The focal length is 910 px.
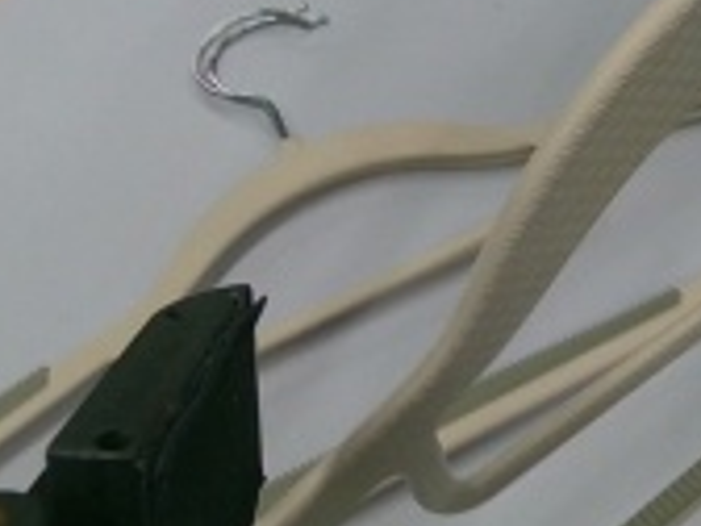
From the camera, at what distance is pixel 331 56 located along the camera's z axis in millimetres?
355

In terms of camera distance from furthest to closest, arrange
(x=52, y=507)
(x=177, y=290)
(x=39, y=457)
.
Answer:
1. (x=177, y=290)
2. (x=39, y=457)
3. (x=52, y=507)

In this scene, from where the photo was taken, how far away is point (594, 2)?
1.124 ft

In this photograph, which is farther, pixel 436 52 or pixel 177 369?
pixel 436 52

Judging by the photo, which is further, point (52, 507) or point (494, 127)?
point (494, 127)

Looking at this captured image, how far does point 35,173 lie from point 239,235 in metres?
0.096

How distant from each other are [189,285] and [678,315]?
0.151 metres

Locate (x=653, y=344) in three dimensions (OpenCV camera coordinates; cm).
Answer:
(8.3, 2.2, 24.2)

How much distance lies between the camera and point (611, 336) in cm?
25.5

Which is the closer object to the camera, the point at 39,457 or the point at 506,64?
the point at 39,457

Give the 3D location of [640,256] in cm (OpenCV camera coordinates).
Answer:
(8.9, -0.2, 27.1)

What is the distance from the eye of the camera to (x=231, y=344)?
0.091 m

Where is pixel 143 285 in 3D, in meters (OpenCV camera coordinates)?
(-0.068, 0.008, 0.306)

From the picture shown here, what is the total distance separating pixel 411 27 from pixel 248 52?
6.5cm

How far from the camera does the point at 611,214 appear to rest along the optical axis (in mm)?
283

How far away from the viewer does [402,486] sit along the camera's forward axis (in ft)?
0.801

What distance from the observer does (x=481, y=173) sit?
0.305m

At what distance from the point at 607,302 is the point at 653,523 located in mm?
71

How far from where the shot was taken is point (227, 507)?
0.089 m

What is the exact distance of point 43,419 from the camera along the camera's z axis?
281 millimetres

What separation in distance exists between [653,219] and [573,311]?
0.042 metres

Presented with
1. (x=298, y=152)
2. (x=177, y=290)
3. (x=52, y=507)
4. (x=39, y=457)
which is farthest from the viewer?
(x=298, y=152)
